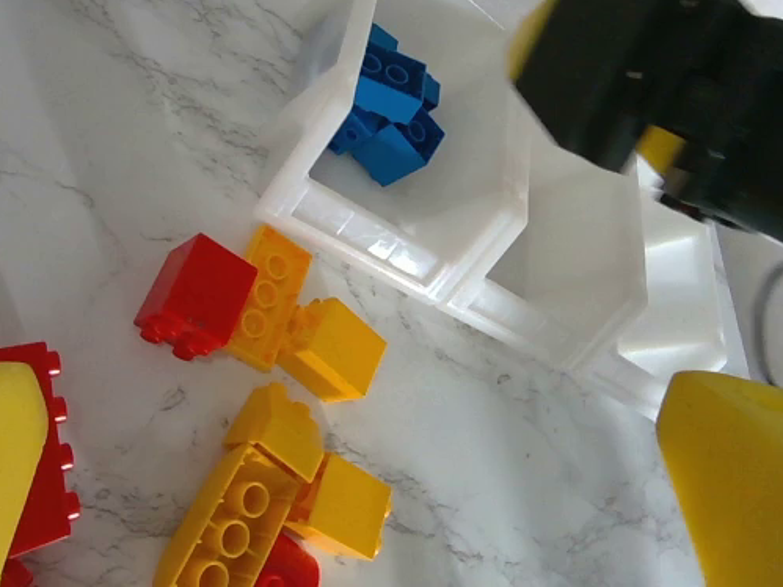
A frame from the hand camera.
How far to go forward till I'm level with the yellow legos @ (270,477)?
98 mm
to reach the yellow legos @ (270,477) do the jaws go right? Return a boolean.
False
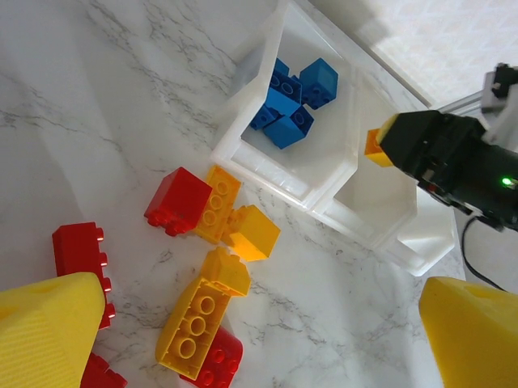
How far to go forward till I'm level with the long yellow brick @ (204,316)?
93 mm
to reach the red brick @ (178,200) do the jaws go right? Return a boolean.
False
